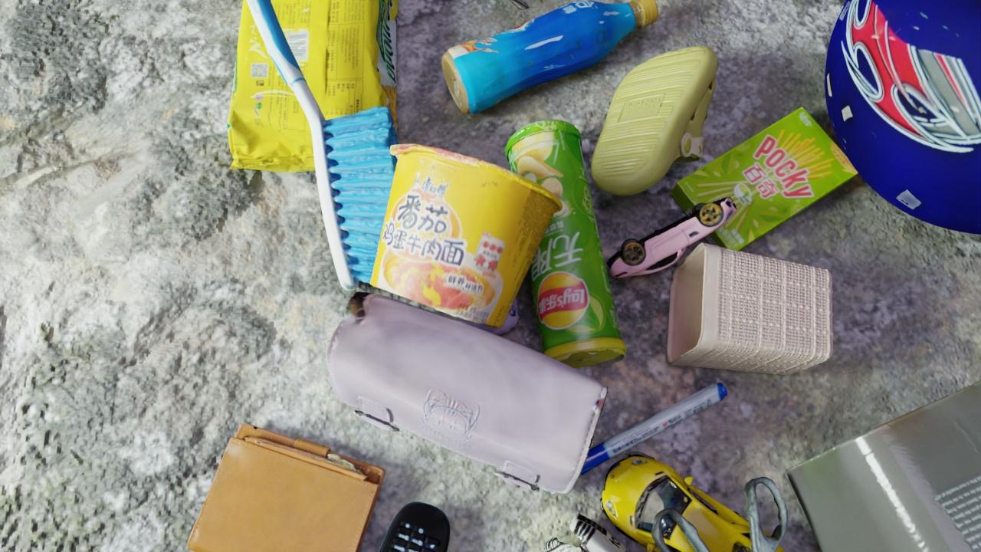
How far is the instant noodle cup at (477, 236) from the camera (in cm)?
54.8
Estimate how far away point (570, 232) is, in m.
0.584
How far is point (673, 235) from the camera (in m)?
0.600
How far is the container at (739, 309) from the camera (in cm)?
59.4
